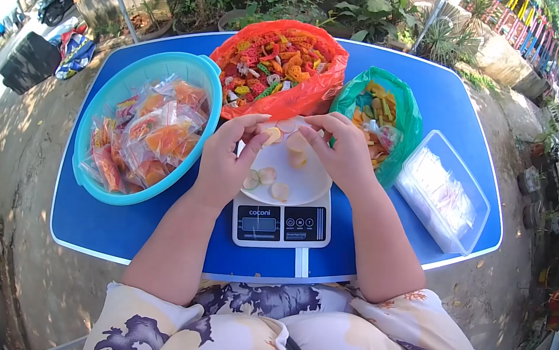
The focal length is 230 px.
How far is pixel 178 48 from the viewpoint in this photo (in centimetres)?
56.9

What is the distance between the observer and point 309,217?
0.36m

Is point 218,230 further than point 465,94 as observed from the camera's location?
No

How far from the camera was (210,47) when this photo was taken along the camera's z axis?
1.852ft

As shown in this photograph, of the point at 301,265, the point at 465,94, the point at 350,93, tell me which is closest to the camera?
the point at 301,265

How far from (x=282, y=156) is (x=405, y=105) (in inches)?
11.09

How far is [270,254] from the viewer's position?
1.146ft

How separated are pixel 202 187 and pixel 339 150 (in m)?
0.18

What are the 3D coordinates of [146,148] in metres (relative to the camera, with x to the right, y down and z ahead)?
(-0.212, -0.043, 0.310)

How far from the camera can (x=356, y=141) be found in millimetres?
281

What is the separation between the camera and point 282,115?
1.240 feet

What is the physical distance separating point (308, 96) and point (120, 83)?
1.299ft

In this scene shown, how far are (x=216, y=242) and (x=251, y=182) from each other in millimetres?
117

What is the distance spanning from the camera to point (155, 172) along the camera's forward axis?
314mm

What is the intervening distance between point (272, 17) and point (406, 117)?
1091 mm

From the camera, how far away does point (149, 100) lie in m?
0.35

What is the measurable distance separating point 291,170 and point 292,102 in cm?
11.7

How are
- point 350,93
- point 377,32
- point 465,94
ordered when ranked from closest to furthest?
point 350,93 < point 465,94 < point 377,32

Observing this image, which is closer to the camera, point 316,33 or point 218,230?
point 218,230

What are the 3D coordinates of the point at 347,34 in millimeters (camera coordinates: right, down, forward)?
(554, -1162, 1526)

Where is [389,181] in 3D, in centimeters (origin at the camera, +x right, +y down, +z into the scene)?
(20.8, 1.2, 38.7)

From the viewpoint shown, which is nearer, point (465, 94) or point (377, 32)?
point (465, 94)

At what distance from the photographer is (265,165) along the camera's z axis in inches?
14.16
